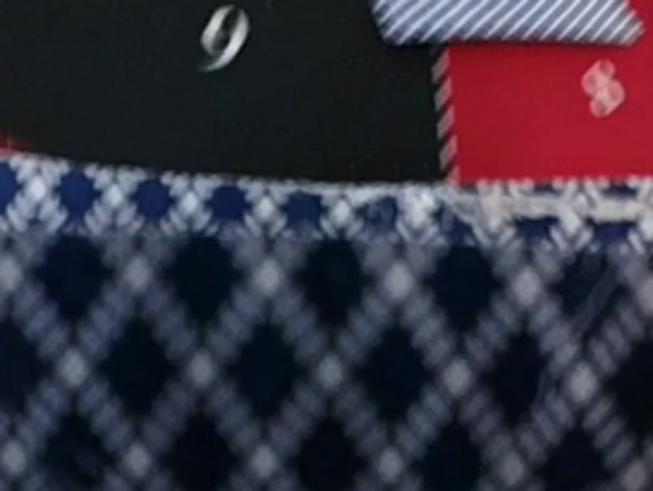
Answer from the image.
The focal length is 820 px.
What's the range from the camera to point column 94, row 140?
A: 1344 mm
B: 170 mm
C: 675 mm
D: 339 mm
B: 170 mm
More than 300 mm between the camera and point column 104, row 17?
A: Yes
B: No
B: No
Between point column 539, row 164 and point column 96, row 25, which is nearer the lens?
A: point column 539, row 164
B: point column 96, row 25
B: point column 96, row 25
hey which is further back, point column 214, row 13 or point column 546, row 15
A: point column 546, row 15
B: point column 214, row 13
A: point column 546, row 15
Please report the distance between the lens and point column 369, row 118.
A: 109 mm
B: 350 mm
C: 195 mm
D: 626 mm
C: 195 mm
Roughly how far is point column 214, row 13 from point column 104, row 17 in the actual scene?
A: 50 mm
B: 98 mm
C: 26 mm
C: 26 mm
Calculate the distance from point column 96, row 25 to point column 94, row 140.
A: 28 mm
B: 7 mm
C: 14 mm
A: 28 mm
